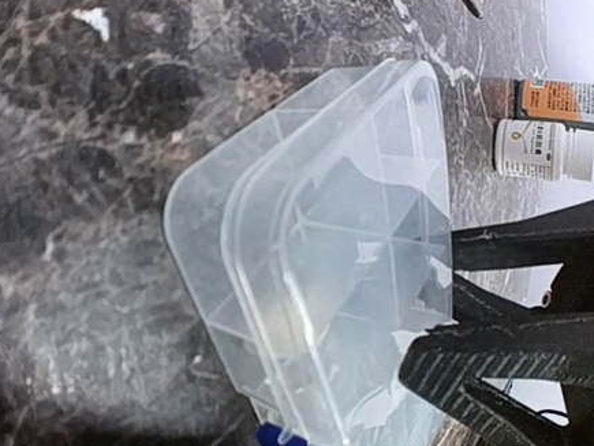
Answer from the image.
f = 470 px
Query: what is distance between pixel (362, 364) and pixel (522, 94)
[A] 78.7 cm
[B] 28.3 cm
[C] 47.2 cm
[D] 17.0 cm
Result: B
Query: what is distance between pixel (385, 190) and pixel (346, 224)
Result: 1.3 cm.
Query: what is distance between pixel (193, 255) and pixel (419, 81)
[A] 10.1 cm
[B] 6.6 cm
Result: B
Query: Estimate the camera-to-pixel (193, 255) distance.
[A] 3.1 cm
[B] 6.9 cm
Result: B
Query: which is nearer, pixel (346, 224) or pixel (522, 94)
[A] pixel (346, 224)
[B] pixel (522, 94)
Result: A
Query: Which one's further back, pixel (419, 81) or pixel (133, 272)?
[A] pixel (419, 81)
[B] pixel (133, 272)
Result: A
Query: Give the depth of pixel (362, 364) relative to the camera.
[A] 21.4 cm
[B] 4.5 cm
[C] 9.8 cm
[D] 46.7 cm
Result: C
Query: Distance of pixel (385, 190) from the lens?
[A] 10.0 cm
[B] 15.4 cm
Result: A
